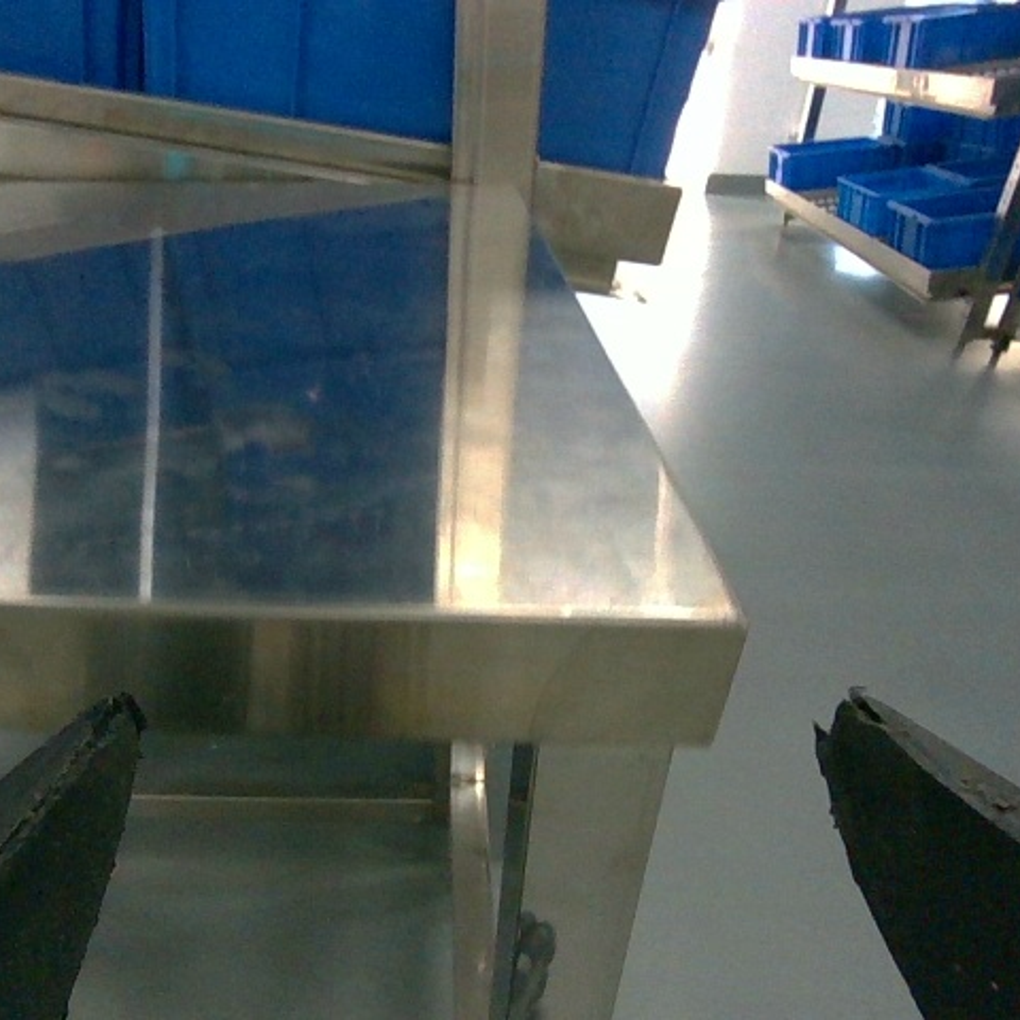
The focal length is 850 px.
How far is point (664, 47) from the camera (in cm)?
68.5
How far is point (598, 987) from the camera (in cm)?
28.0
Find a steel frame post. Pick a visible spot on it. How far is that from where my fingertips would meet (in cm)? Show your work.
Where the fingertips would meet: at (470, 717), depth ≈ 10.1 cm
Steel frame post: at (491, 128), depth ≈ 64.6 cm
Forward = object depth - fingertip depth = 64.6 - 10.1 = 54.5 cm
Right of the fingertips ≈ 6.5 cm
Down from the fingertips ≈ -32.7 cm
Total distance = √(forward² + right² + down²) = √(54.5² + 6.5² + (-32.7)²) = 63.9 cm
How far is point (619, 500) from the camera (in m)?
0.234
